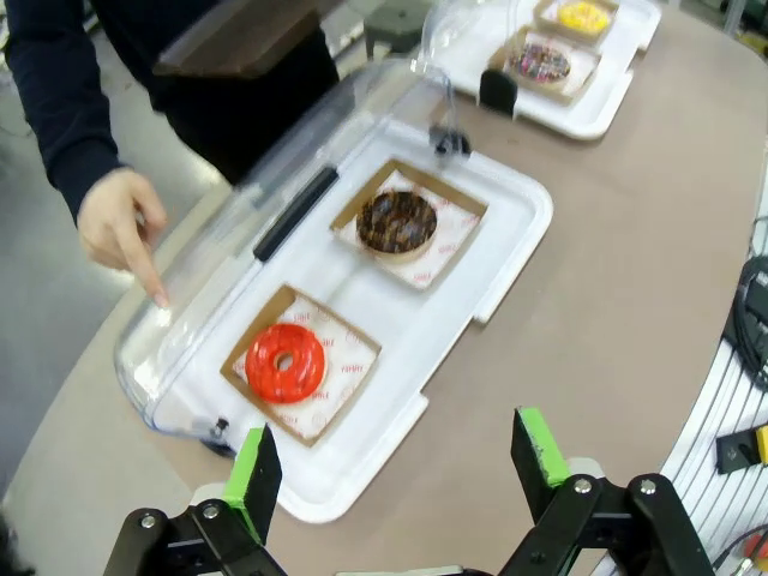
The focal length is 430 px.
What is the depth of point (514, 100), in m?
0.53
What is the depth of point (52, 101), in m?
0.36
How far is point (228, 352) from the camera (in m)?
0.49
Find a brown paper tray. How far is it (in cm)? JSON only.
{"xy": [286, 294], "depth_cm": 49.0}
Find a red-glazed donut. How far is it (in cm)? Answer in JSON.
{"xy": [286, 357], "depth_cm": 46.0}
